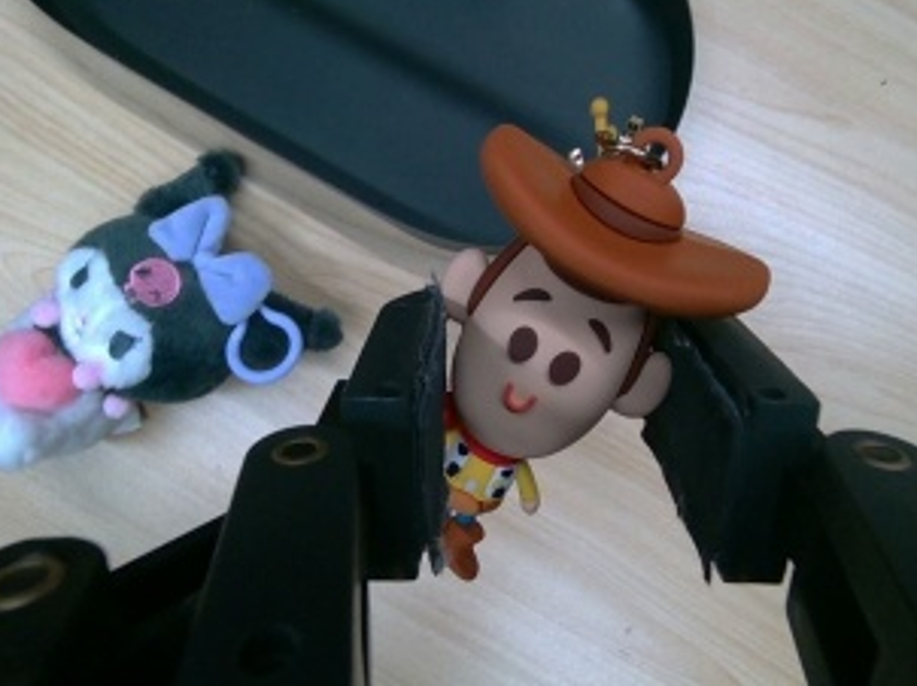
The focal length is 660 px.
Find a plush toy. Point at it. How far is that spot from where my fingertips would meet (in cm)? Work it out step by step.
Where the fingertips would meet: pixel (549, 359), depth ≈ 11.2 cm
Plush toy: pixel (165, 317), depth ≈ 22.9 cm
Forward = object depth − fingertip depth = 22.9 − 11.2 = 11.7 cm
Right of the fingertips ≈ -12.4 cm
Down from the fingertips ≈ -0.8 cm
Distance = √(forward² + right² + down²) = √(11.7² + (-12.4)² + (-0.8)²) = 17.1 cm
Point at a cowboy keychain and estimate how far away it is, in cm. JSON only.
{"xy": [557, 308], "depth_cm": 8.9}
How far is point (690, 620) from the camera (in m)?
0.272
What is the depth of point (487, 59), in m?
0.278
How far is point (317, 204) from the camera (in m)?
0.278
